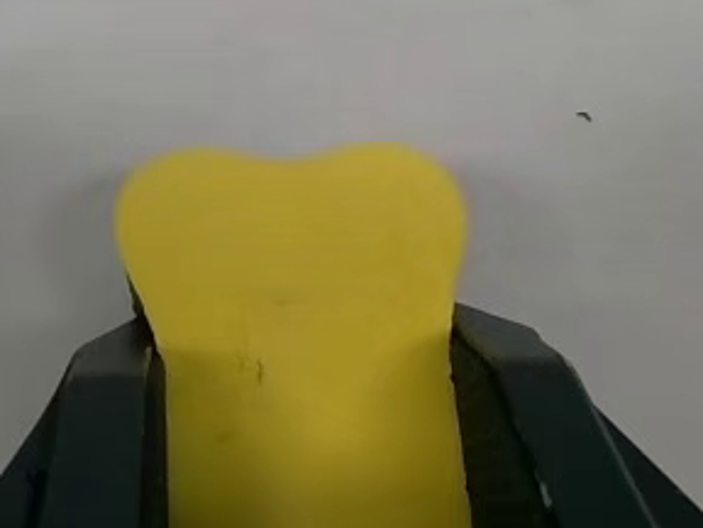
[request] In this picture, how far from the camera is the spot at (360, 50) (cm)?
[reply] 12.3 cm
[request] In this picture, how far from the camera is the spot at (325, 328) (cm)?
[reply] 9.2 cm
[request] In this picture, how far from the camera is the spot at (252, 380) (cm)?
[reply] 8.9 cm
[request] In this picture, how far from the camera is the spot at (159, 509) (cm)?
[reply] 7.7 cm
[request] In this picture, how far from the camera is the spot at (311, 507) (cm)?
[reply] 8.6 cm
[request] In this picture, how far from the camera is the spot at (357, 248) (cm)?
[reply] 9.5 cm
